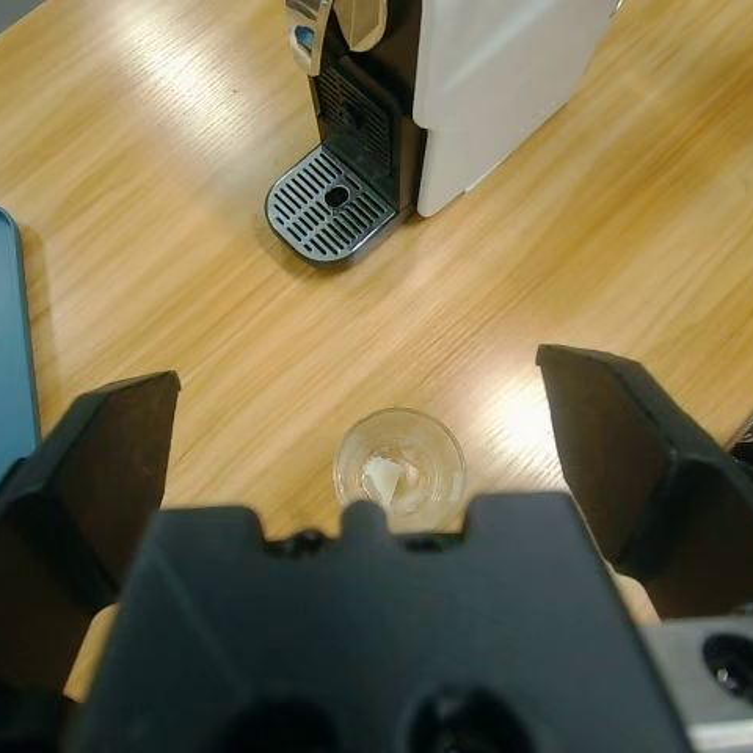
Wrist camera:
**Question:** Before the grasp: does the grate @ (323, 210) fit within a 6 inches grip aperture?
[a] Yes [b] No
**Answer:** [a] Yes

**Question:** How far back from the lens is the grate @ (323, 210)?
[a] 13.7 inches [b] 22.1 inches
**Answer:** [a] 13.7 inches

